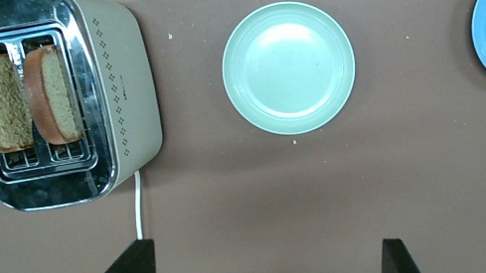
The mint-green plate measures 0.198 meters across.
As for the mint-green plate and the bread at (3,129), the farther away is the mint-green plate.
